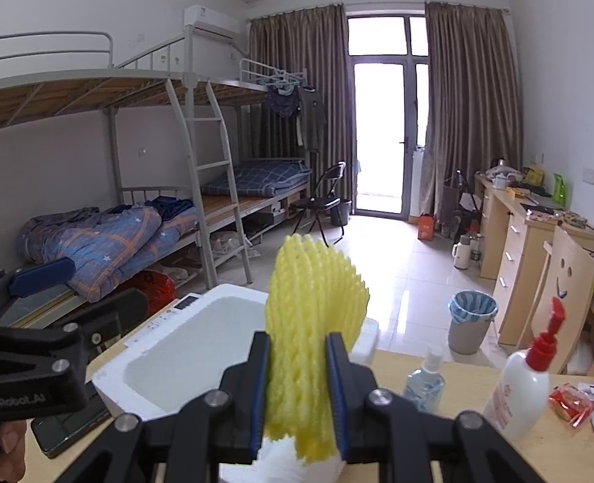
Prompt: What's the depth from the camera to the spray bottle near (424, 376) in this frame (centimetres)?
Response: 25.6 centimetres

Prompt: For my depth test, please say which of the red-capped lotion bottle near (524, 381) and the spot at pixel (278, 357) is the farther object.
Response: the red-capped lotion bottle near (524, 381)

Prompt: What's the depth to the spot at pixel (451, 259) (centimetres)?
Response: 245.2 centimetres

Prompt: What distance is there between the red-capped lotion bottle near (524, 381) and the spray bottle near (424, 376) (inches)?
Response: 4.0 inches

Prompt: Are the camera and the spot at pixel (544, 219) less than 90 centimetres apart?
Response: no

